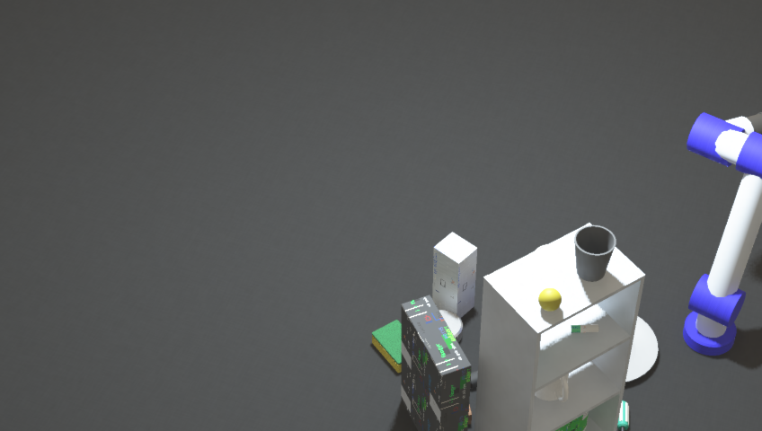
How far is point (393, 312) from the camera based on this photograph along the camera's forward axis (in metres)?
3.024

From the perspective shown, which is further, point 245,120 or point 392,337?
point 245,120

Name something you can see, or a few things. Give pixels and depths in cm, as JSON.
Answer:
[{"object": "box", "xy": [433, 370], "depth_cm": 256.9}, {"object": "ball", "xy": [550, 299], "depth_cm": 235.1}]

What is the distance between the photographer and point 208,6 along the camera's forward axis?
379.2 centimetres

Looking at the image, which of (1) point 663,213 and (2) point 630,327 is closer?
(2) point 630,327

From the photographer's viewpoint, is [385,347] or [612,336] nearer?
[612,336]

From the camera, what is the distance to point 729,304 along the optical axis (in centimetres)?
283.3

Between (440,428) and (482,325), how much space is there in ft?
0.817

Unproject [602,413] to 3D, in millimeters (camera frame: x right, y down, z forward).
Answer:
(435, 389, 2760)

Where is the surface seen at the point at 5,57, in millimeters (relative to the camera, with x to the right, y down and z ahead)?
(-973, -409, 3647)

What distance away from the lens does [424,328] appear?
2.605 meters

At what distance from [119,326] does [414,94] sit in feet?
3.251

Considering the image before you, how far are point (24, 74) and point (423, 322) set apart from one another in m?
1.504

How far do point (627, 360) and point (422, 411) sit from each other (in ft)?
1.351

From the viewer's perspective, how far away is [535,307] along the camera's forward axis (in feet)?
7.824

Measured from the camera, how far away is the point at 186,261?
3.133m

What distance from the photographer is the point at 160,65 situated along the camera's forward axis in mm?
3617

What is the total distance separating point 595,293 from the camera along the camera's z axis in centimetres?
240.6
